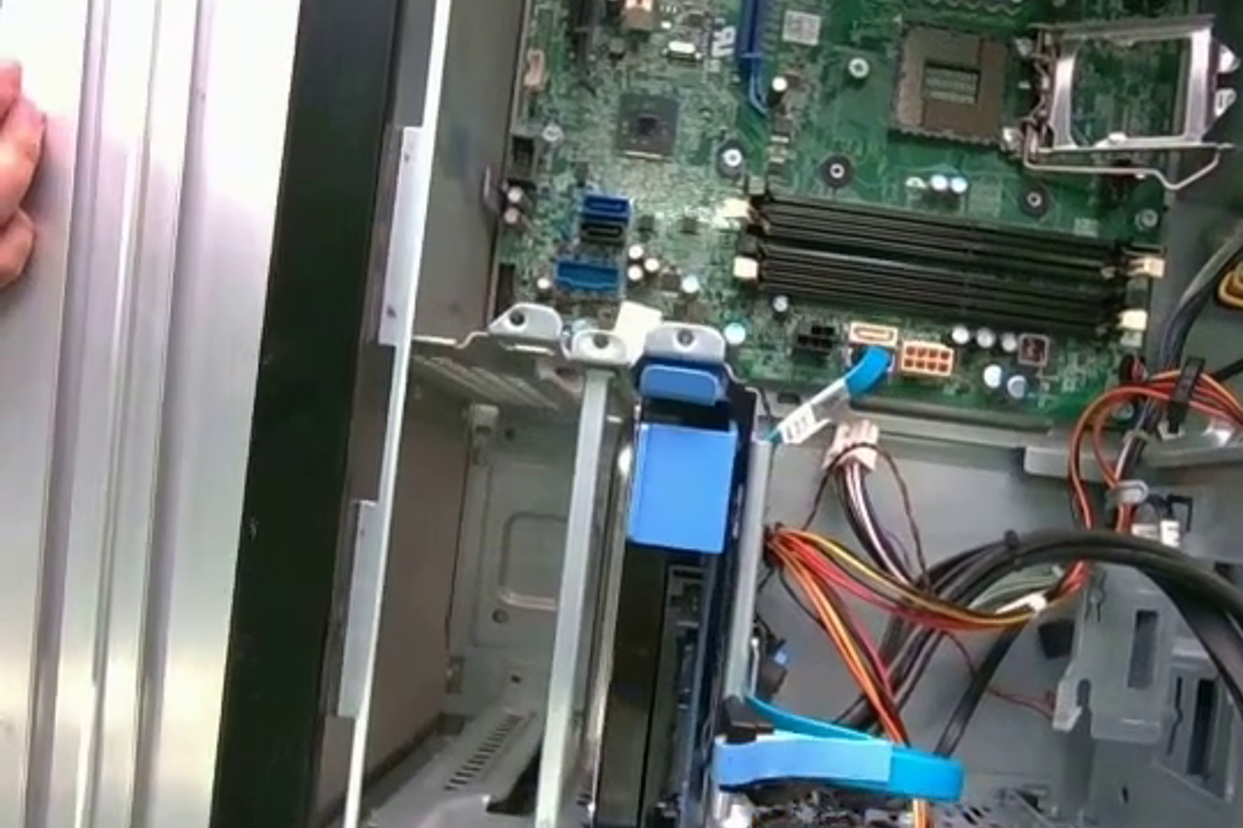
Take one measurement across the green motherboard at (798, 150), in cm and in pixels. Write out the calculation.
Real span ≈ 25.2 cm
Opposite edges: (516, 113), (1163, 199)
Span in pixels = √((1163 - 516)² + (199 - 113)²) = 653 px
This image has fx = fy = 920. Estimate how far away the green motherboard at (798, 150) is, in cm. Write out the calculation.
Depth = focal length × real span / span in pixels = 920 × 25.2 / 653 = 35.5 cm
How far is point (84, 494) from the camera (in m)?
0.355
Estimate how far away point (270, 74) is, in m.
0.355
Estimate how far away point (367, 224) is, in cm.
18.3
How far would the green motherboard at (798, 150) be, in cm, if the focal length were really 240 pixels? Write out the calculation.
Depth = focal length × real span / span in pixels = 240 × 25.2 / 653 = 9.3 cm
